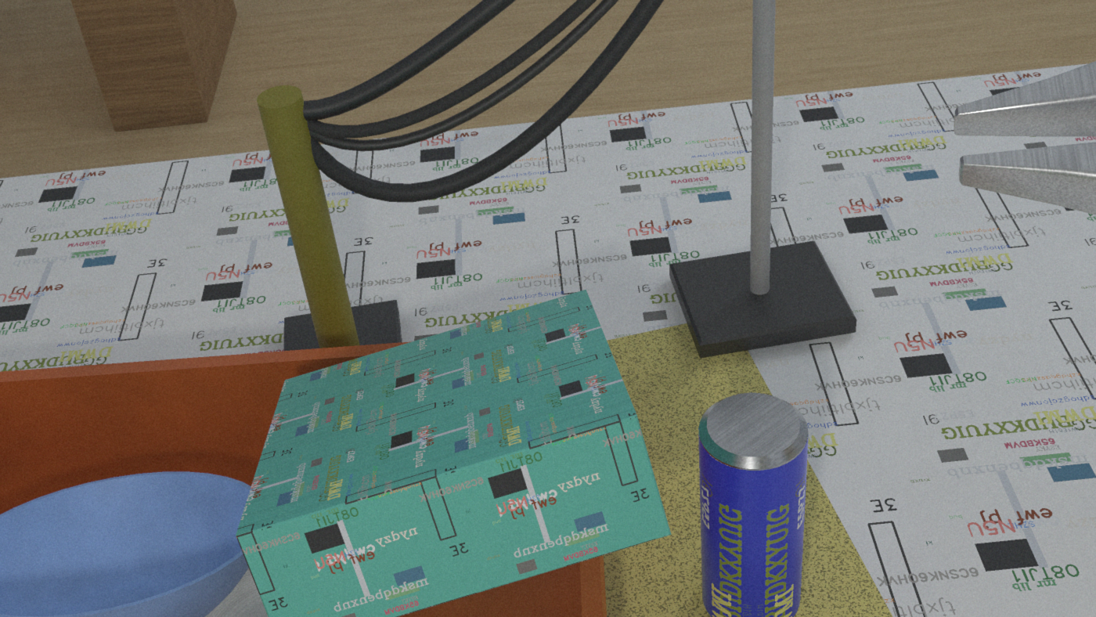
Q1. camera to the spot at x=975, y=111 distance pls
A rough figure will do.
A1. Around 22 in.

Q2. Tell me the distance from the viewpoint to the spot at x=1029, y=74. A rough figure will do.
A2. Depth: 45 in.

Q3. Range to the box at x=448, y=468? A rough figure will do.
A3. That's 22 in.

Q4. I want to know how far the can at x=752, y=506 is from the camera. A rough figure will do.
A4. The can at x=752, y=506 sits about 26 in away.

